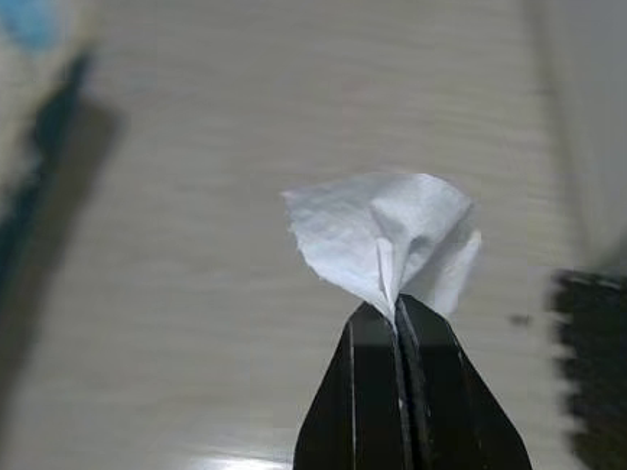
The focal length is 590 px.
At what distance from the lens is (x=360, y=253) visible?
0.380 ft

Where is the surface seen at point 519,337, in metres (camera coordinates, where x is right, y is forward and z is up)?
(0.312, 0.871, -0.156)

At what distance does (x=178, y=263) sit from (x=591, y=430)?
65.0 centimetres

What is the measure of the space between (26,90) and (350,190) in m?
0.614

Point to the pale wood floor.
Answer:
[243,129]

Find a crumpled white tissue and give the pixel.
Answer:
(382, 237)

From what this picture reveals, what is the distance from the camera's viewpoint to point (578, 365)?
0.857 metres

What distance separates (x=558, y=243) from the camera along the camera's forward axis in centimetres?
94.6

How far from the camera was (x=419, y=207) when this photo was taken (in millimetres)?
123

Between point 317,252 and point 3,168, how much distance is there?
1.966 feet

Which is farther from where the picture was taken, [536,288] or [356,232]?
[536,288]

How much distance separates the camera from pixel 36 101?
66.8 centimetres

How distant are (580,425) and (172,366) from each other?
1.931 ft

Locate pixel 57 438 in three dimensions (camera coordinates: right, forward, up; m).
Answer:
(-0.350, 0.815, -0.279)

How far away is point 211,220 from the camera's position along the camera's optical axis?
3.033ft

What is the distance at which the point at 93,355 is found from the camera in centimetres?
84.1

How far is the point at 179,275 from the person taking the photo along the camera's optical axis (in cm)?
88.3

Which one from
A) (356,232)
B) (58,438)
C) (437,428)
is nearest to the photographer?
(437,428)

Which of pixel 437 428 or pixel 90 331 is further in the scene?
pixel 90 331
